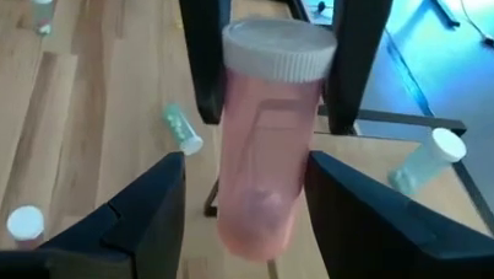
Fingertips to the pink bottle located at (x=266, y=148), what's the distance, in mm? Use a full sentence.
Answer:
The separation between the fingertips and the pink bottle located at (x=266, y=148) measures 12 mm.
